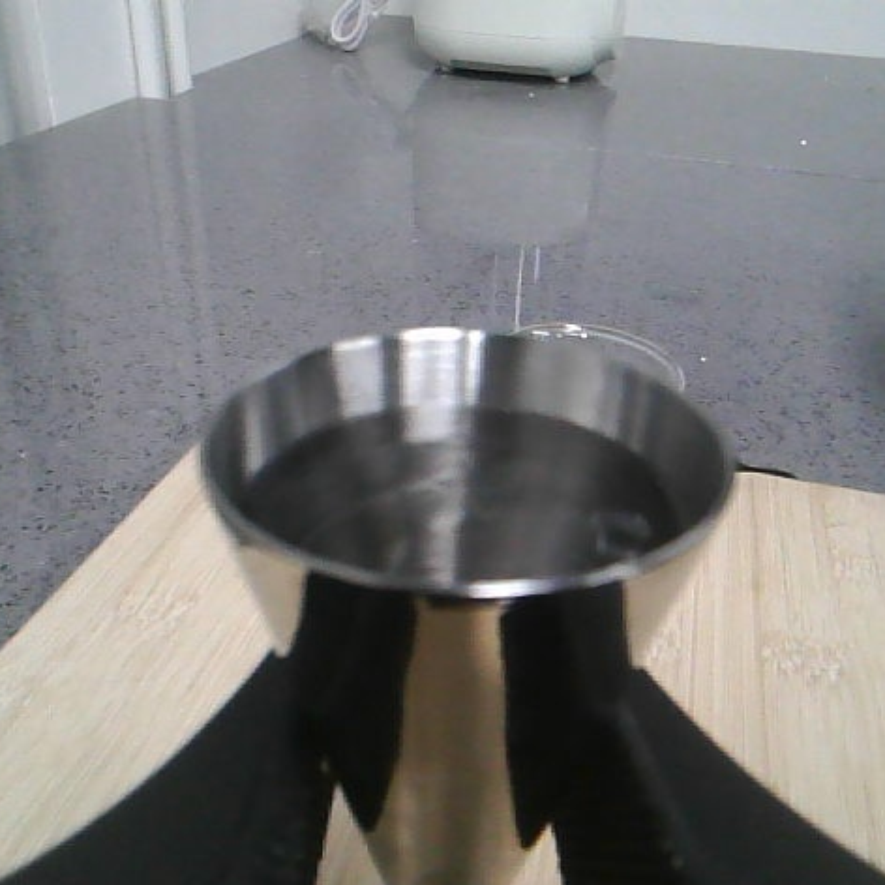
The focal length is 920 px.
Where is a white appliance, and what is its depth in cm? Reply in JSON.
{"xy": [520, 34], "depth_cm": 90.3}
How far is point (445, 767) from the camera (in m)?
0.08
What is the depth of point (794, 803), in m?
0.20
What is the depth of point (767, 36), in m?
1.18
